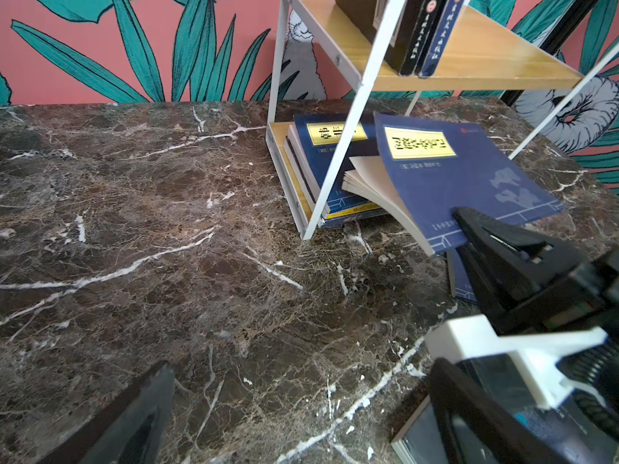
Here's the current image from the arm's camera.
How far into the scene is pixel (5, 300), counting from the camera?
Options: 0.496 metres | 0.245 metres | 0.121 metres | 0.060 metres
0.245 metres
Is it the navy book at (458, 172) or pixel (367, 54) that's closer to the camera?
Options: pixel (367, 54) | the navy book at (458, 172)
pixel (367, 54)
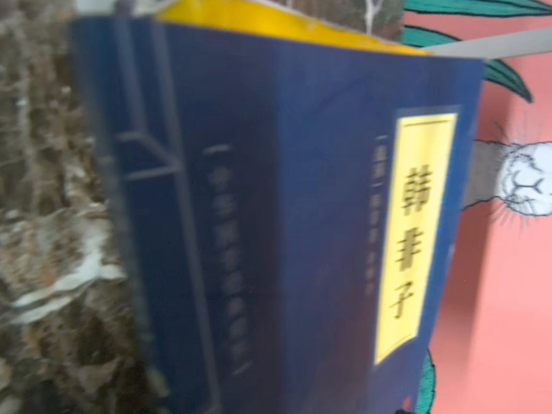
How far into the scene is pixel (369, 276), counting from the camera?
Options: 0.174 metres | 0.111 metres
0.111 metres
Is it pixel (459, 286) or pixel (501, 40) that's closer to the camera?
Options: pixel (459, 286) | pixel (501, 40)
pixel (501, 40)
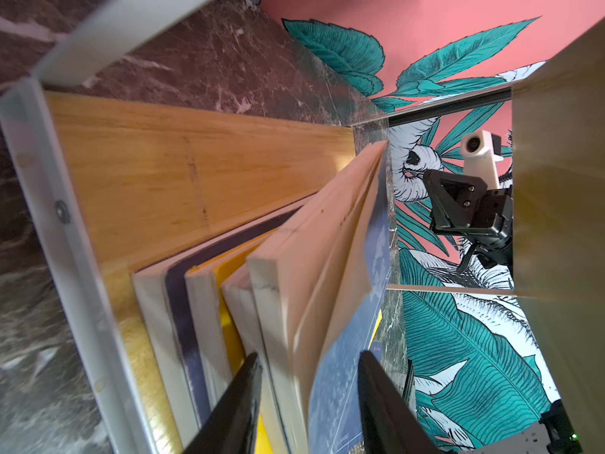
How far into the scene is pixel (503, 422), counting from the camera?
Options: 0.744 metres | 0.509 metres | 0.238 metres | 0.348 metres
0.744 metres
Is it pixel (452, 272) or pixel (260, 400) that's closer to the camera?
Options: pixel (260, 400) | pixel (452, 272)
pixel (260, 400)
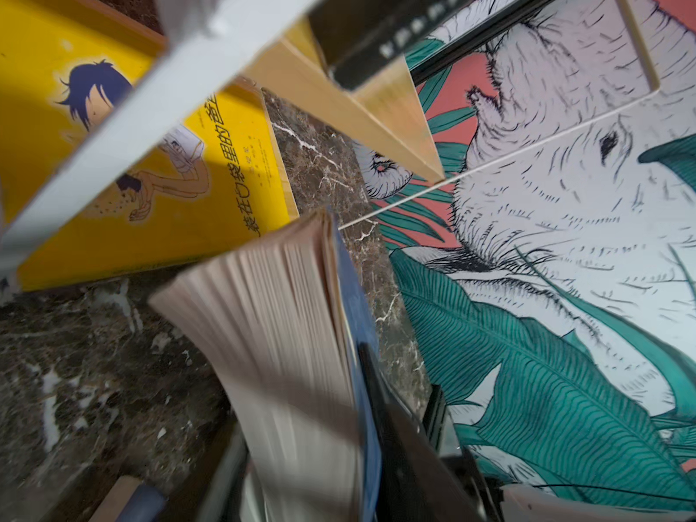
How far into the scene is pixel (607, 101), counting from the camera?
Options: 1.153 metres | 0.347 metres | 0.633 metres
0.633 metres
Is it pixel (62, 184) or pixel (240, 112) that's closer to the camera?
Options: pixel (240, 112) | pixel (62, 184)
pixel (62, 184)
